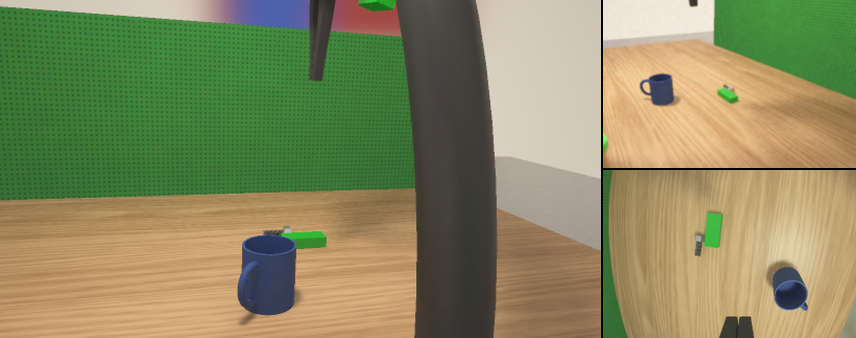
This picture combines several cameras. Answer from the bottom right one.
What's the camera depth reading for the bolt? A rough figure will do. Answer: Approximately 16 inches.
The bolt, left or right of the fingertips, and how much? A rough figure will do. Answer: 4 inches left.
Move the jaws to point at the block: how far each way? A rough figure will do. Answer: 3 inches left, then 1 inch up.
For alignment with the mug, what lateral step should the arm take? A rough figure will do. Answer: 4 inches right.
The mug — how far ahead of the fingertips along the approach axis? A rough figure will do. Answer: Approximately 11 inches.
